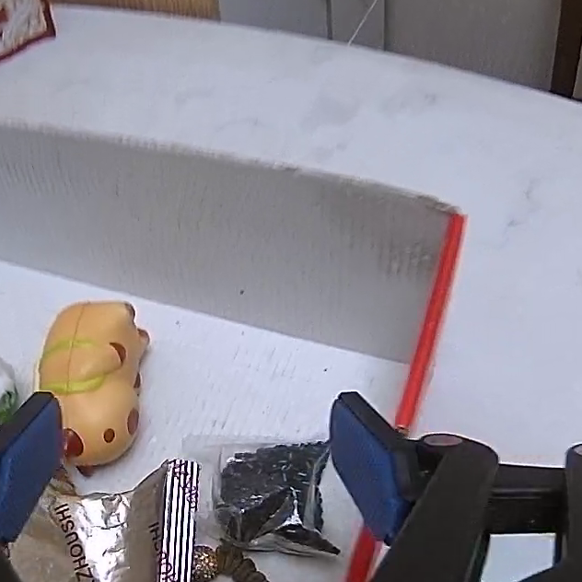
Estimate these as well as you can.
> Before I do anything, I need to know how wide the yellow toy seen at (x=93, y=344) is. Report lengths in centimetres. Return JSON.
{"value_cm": 4.5}
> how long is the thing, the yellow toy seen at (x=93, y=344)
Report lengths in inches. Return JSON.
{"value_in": 2.9}
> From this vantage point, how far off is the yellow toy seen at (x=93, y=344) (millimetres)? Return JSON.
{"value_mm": 297}
